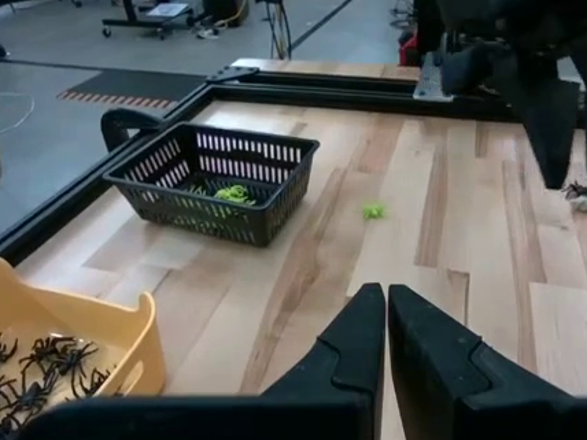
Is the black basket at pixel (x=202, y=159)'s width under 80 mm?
no
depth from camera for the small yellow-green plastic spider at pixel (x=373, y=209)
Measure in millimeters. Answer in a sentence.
In camera coordinates, the small yellow-green plastic spider at pixel (x=373, y=209) has a depth of 408 mm.
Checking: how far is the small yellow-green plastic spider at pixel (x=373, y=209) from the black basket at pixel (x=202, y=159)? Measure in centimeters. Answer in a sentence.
Between the small yellow-green plastic spider at pixel (x=373, y=209) and the black basket at pixel (x=202, y=159), the distance is 18.5 cm.
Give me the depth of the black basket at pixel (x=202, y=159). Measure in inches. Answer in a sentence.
From the viewpoint of this photo, the black basket at pixel (x=202, y=159) is 17.8 in away.
